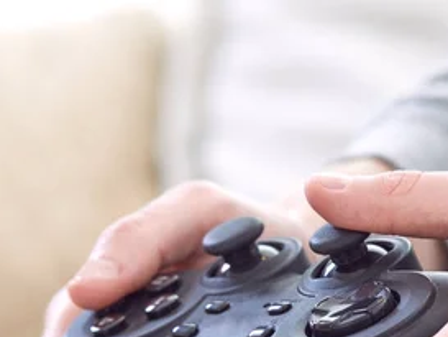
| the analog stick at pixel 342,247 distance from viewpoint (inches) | 22 |
